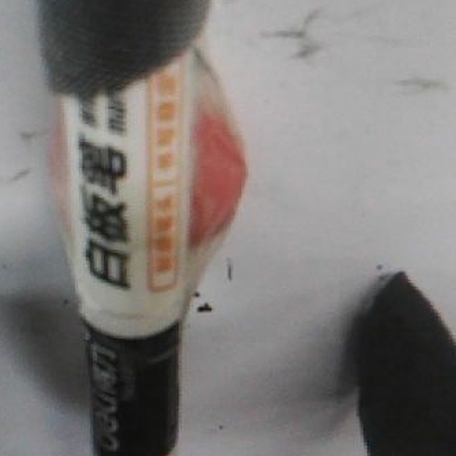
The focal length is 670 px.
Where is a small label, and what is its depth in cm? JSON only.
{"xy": [133, 370], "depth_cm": 9.5}
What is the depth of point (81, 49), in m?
0.071
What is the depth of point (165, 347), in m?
0.095
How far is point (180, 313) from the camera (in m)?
0.095
